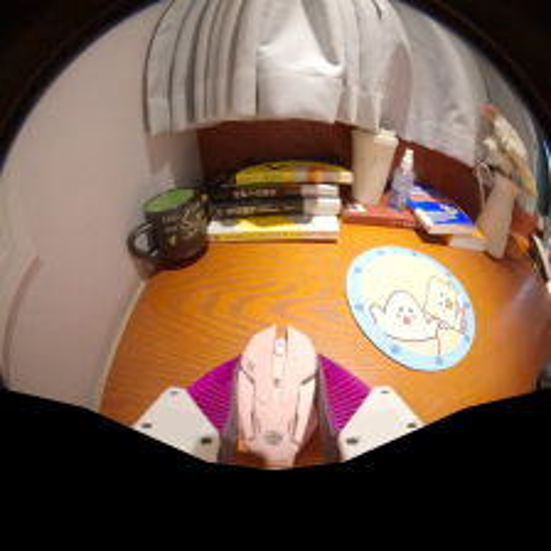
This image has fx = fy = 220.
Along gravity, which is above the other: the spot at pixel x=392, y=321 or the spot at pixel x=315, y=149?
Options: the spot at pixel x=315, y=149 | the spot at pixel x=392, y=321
the spot at pixel x=315, y=149
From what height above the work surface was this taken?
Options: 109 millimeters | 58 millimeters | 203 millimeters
203 millimeters
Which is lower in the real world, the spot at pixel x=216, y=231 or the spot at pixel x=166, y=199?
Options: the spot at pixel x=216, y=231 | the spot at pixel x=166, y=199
the spot at pixel x=216, y=231
